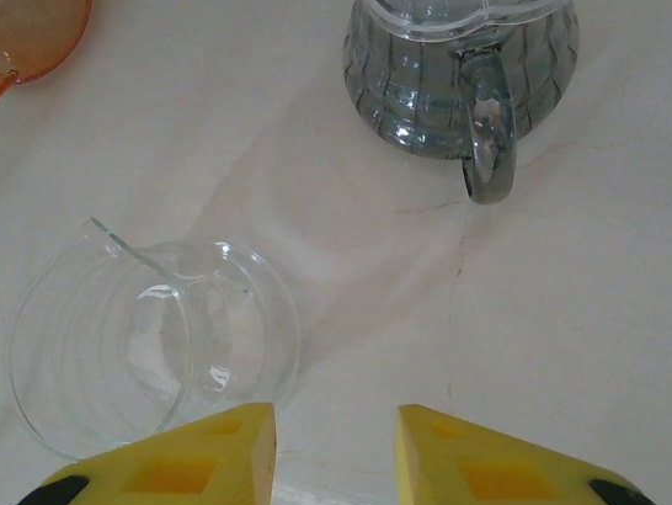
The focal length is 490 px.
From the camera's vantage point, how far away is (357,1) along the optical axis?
20.3 centimetres

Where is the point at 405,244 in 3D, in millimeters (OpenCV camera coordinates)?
(35, -4, 247)

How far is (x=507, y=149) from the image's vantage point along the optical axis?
16.6 cm

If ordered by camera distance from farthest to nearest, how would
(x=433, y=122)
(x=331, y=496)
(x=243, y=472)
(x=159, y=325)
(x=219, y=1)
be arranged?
1. (x=219, y=1)
2. (x=159, y=325)
3. (x=331, y=496)
4. (x=433, y=122)
5. (x=243, y=472)

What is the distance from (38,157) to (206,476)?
305 millimetres

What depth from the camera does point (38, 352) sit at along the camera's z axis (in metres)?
0.284

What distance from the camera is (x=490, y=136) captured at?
0.538 ft

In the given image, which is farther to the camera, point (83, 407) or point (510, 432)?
point (83, 407)

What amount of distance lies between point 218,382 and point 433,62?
189 mm

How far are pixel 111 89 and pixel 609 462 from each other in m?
0.338

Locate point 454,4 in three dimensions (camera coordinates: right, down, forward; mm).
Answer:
(38, -79, 154)

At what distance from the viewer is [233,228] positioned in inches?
10.56

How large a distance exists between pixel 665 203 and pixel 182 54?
272 mm

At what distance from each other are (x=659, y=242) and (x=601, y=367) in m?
0.063

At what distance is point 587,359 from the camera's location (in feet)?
0.727

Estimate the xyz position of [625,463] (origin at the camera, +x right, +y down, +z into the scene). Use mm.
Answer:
(128, 93, 213)

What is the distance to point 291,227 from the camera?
0.261 meters

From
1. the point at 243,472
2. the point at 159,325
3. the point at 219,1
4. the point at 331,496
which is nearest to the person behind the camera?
the point at 243,472

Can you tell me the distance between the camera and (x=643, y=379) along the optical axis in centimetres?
21.6

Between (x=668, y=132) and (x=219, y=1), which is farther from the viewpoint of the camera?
(x=219, y=1)

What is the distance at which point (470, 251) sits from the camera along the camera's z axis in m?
0.239

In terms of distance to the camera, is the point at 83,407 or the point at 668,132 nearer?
the point at 668,132

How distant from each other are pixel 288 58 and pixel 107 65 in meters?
0.120
